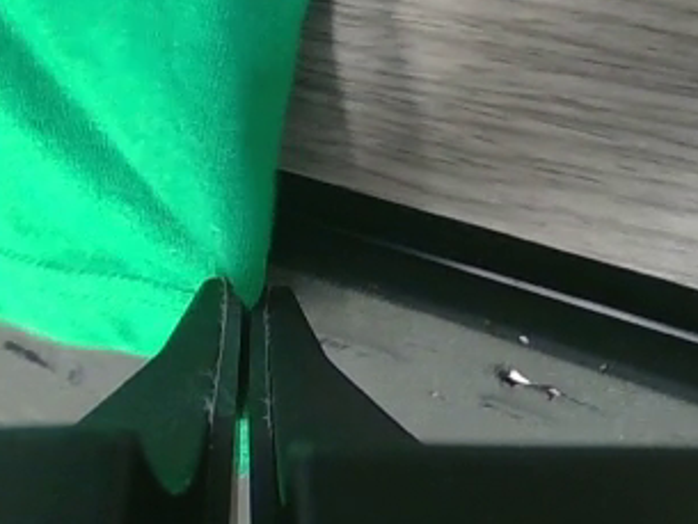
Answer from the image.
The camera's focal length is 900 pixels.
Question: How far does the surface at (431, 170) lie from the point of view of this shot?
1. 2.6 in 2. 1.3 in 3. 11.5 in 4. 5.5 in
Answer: 4

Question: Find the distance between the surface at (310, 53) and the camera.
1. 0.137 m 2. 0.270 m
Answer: 1

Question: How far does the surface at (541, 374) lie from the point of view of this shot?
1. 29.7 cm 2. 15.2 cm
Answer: 2

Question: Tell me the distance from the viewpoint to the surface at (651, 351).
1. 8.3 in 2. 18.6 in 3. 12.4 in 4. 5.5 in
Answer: 4

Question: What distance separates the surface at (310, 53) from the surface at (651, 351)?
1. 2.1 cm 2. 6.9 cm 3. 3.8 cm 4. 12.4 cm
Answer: 2

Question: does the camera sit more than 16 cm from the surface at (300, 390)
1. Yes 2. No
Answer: 2

